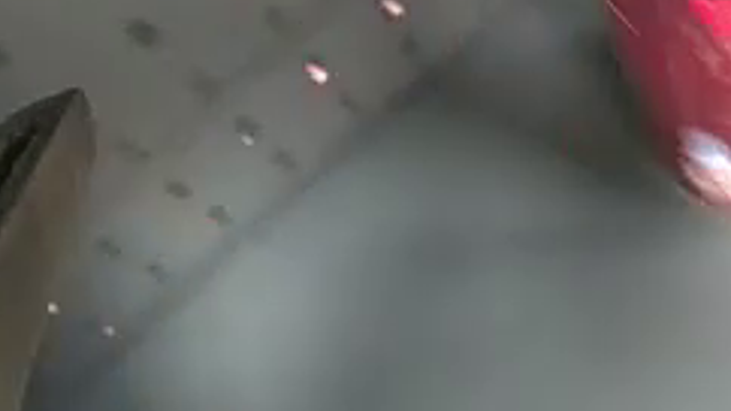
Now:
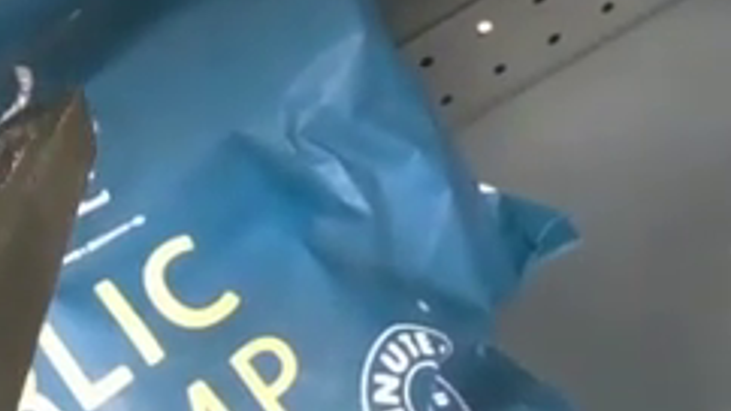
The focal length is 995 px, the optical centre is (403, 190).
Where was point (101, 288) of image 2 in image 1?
out of view
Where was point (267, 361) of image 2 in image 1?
out of view
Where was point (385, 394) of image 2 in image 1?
out of view
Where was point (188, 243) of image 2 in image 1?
out of view
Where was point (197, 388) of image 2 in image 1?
out of view
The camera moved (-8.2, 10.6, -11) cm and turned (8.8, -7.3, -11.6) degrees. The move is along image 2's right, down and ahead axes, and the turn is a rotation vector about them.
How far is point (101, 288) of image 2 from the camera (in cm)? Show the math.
Match in image 1: out of view, so can't triangulate
Depth by eye: about 16.6 cm
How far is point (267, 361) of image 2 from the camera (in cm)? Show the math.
Match in image 1: out of view, so can't triangulate
Depth by eye: about 17.0 cm
